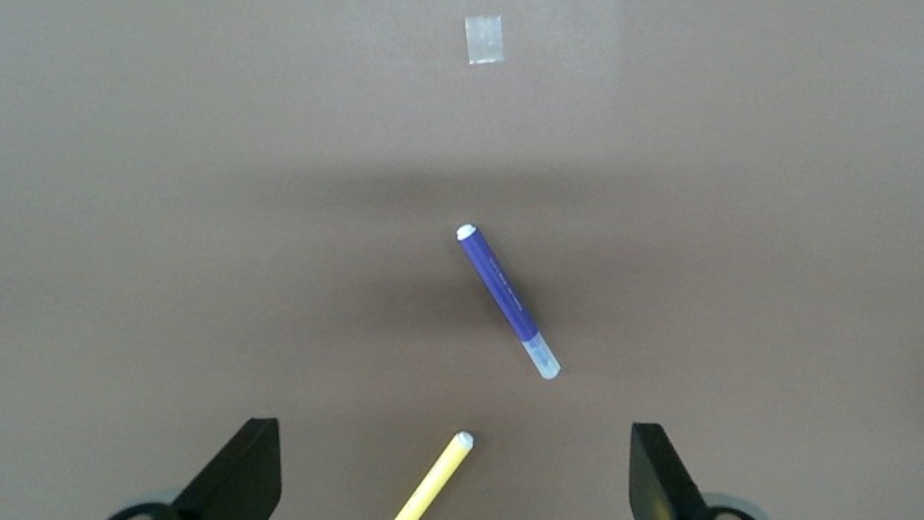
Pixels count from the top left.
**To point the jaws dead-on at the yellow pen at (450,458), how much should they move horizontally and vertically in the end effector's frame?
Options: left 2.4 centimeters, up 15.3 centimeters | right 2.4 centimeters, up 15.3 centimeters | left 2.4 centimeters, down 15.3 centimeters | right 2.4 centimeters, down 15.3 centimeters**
left 2.4 centimeters, down 15.3 centimeters

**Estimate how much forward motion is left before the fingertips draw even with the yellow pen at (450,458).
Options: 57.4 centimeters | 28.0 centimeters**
28.0 centimeters

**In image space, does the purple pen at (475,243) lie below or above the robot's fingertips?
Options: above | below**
above

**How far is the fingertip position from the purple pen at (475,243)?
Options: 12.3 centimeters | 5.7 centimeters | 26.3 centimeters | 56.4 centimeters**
26.3 centimeters

